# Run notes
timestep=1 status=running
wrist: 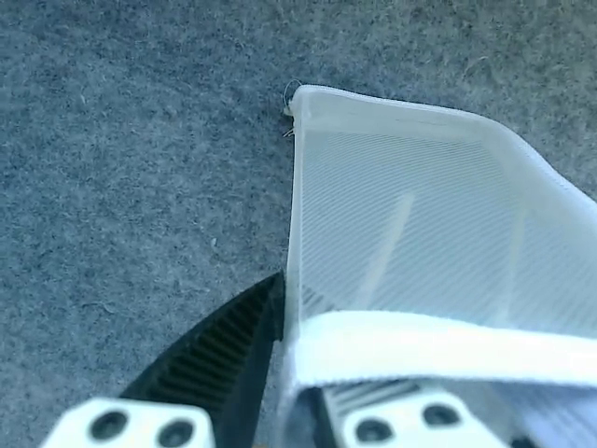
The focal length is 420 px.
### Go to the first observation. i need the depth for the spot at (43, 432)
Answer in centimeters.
Looks like 27.2 cm.

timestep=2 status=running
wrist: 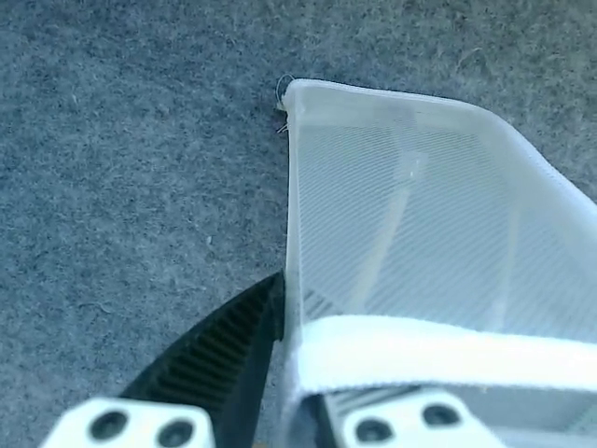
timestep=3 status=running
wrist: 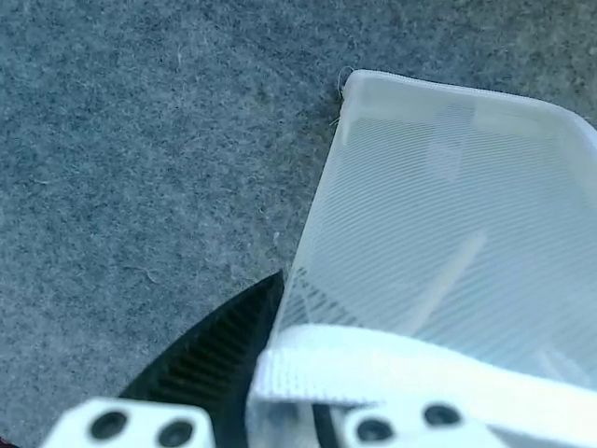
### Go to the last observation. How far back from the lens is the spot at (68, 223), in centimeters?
25.3 cm.

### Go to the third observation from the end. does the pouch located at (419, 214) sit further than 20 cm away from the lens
yes

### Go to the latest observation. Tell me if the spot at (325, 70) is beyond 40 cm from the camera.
no

